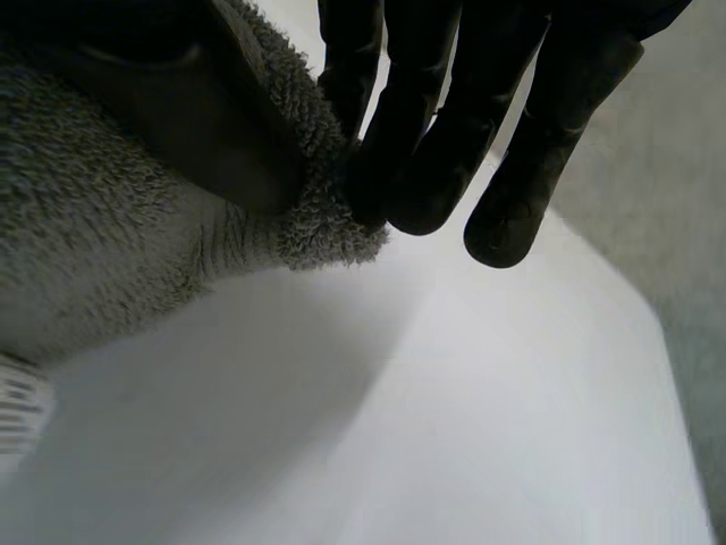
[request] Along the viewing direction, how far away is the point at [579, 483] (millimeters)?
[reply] 262
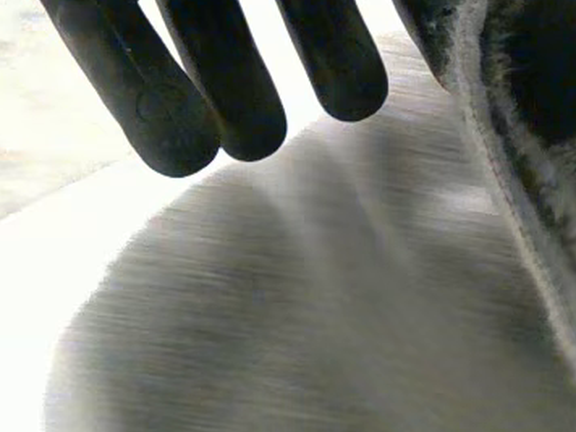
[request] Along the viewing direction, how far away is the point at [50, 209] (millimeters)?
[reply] 613
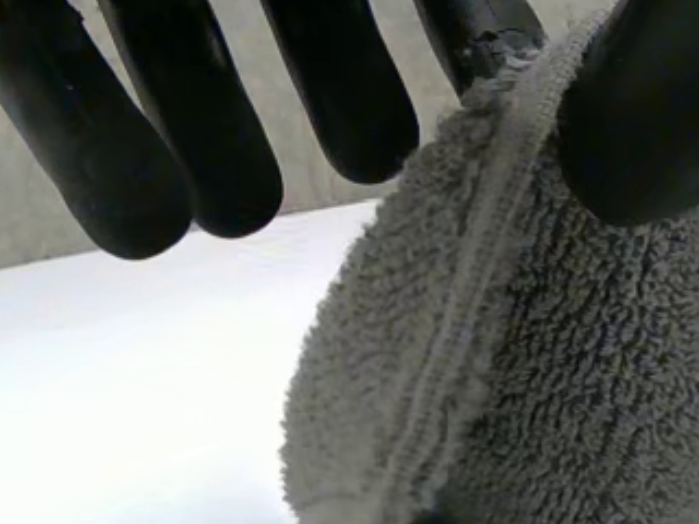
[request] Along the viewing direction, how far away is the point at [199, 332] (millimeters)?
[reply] 500
